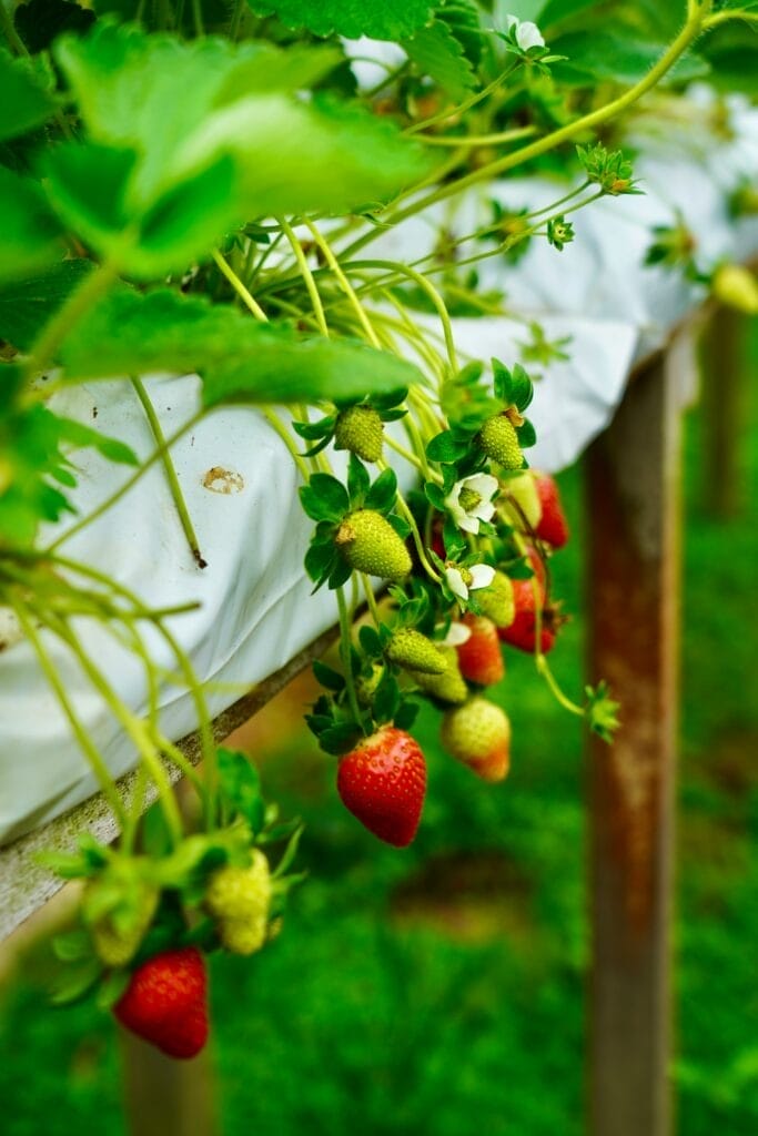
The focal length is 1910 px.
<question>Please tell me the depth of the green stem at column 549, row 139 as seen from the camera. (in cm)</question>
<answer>65.9 cm</answer>
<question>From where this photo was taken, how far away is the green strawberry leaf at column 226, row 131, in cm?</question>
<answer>40.4 cm</answer>
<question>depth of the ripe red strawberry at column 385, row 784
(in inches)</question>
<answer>24.3 in</answer>
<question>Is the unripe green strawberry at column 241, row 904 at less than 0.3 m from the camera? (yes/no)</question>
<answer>No</answer>
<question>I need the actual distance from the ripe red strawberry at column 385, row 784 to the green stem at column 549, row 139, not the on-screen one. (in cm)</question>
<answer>22.9 cm</answer>
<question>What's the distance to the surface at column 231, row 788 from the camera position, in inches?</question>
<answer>20.1 in</answer>
